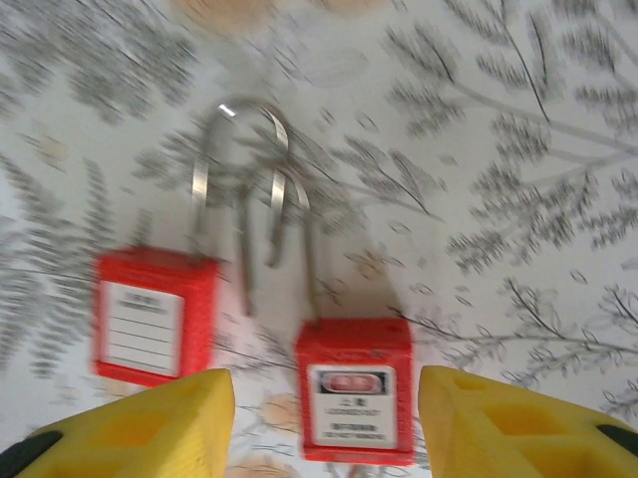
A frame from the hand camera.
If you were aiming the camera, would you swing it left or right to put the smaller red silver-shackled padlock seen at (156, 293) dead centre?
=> left
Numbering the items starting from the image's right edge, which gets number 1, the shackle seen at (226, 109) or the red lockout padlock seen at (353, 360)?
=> the red lockout padlock
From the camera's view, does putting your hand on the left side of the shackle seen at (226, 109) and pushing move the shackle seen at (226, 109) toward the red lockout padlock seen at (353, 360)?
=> yes
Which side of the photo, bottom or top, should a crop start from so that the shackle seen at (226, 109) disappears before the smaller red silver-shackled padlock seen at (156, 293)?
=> top
